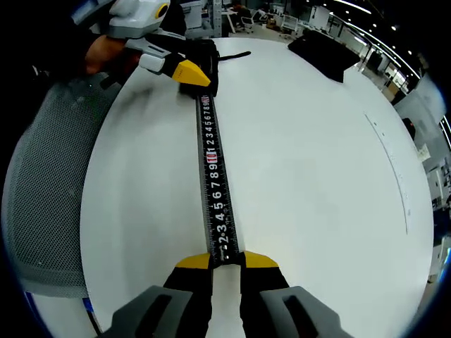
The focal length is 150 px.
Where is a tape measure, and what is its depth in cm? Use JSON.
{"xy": [218, 213], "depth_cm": 11.9}
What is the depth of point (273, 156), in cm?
16.0
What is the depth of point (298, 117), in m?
0.18
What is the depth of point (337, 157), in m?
0.16
